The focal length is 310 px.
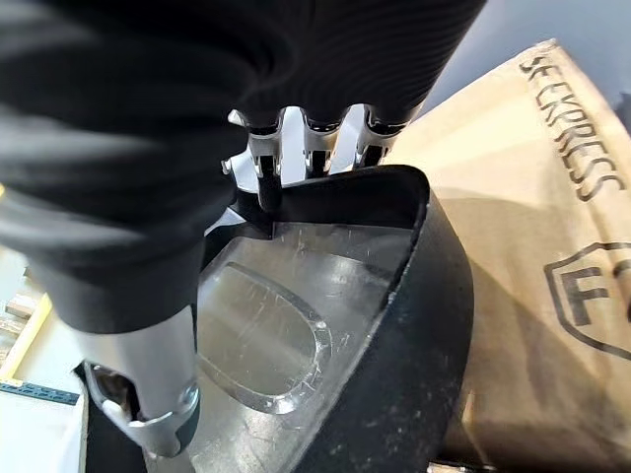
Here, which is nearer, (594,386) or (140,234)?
(140,234)

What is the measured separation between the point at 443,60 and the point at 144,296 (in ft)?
0.27

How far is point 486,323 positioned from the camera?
3.98 inches

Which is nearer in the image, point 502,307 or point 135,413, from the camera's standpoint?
point 135,413

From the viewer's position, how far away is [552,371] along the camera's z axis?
82 millimetres

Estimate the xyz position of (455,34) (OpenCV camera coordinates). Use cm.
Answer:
(3.2, -4.5, 6.4)

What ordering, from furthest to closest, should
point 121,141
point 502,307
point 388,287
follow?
point 502,307
point 388,287
point 121,141

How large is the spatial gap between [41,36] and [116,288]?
3.8 cm

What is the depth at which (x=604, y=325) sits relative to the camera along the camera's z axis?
0.08 m

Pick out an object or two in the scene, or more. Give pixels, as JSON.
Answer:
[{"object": "printed cardboard box", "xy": [532, 216]}]

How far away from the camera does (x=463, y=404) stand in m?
0.09

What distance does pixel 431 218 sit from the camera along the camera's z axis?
0.08 m

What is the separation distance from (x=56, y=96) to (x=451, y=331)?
93 mm

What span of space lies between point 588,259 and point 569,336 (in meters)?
0.02

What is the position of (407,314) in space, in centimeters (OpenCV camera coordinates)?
(2.4, 1.4, 6.9)

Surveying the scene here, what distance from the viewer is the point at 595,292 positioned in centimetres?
8.3

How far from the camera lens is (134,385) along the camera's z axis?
0.07 m

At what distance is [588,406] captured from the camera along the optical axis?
0.241ft
